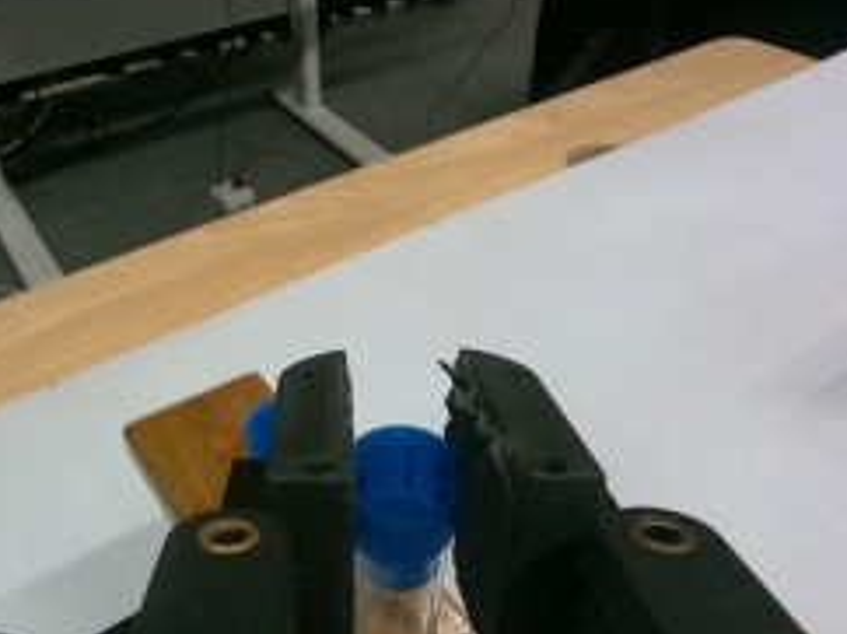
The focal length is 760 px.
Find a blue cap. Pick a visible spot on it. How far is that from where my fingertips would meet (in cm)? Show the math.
Where the fingertips would meet: pixel (393, 444), depth ≈ 11.4 cm
Blue cap: pixel (404, 453), depth ≈ 9.3 cm
Forward = object depth - fingertip depth = 9.3 - 11.4 = -2.1 cm
Right of the fingertips ≈ 0.0 cm
Down from the fingertips ≈ 0.0 cm
Straight-line distance = √(forward² + right² + down²) = √((-2.1)² + 0.0² + 0.0²) = 2.1 cm
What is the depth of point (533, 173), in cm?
45.9
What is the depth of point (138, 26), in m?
1.565
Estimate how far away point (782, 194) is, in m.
0.398
